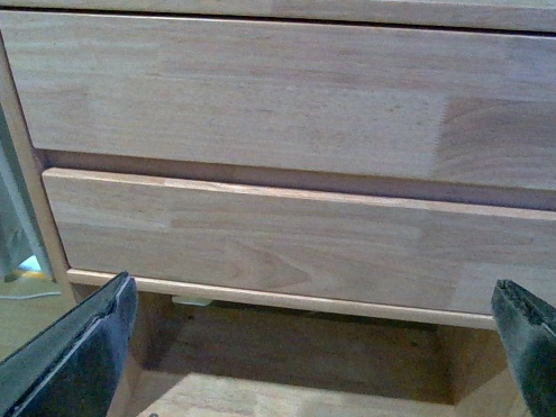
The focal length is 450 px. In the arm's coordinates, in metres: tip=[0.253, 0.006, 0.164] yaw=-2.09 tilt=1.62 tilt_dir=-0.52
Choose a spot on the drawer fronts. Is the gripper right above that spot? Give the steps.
Drawer fronts: pixel (295, 91)
Spot straight below the gripper: below the picture
Offset right in the picture ≈ 0.010 m
Offset up in the picture ≈ 0.285 m
Picture right, in the arm's axes = (cos(yaw), sin(yaw)) = (cos(-2.09), sin(-2.09)) = (-0.496, -0.868)
Picture up, in the arm's axes = (-sin(yaw), cos(yaw)) = (0.868, -0.496)
Move = offset right · picture right + offset up · picture up = 0.010 · (-0.496, -0.868) + 0.285 · (0.868, -0.496) = (0.242, -0.150) m
Goal = tip + move = (0.253, 0.006) + (0.242, -0.150) = (0.495, -0.144) m
Distance to move = √(0.242² + (-0.150)²) = 0.285 m
Lined up (within 0.02 m)? 0.285 ≥ 0.02, so no
